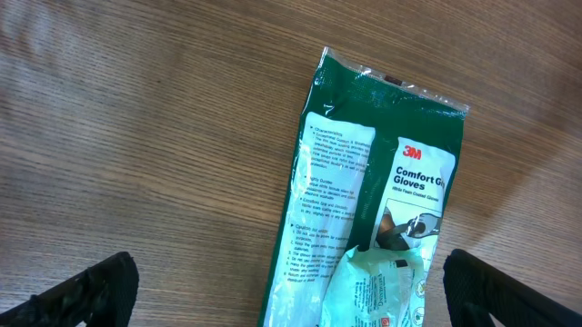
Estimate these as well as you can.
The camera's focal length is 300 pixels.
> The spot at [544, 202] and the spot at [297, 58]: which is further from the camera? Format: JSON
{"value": "spot at [544, 202]"}
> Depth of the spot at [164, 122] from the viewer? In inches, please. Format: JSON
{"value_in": 7.4}
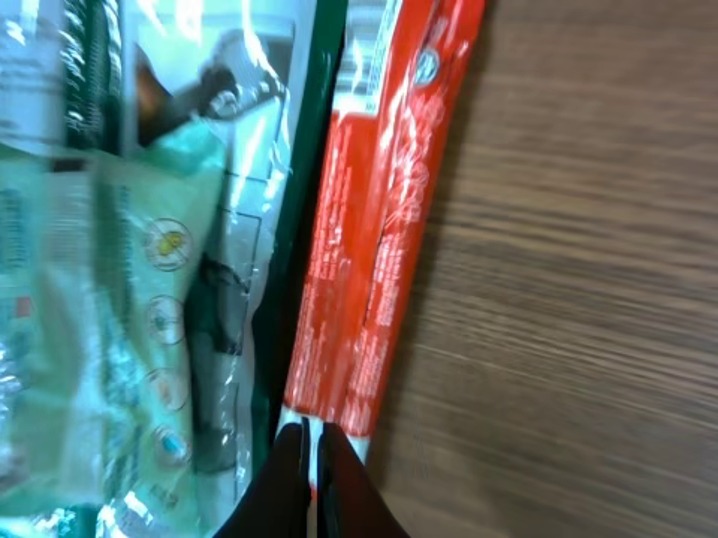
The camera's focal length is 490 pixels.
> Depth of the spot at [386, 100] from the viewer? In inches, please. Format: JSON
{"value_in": 4.6}
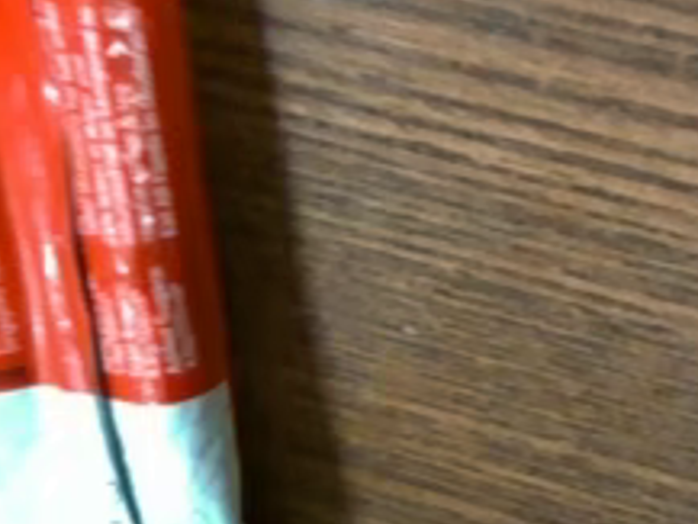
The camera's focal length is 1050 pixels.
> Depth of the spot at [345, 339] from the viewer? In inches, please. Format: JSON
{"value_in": 3.5}
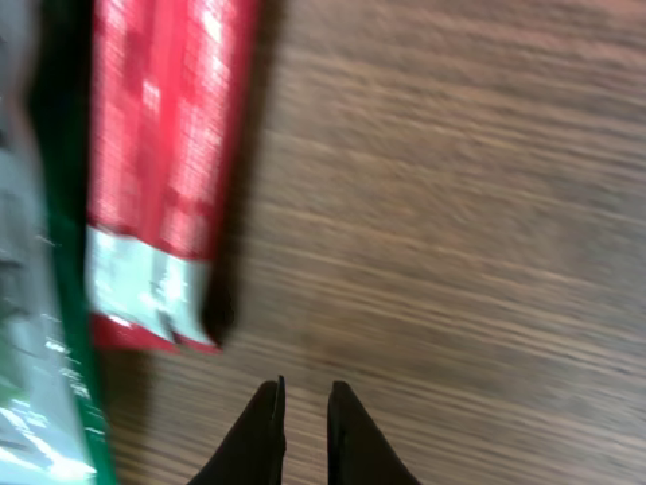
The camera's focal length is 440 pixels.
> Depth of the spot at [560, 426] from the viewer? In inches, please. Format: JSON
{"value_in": 4.1}
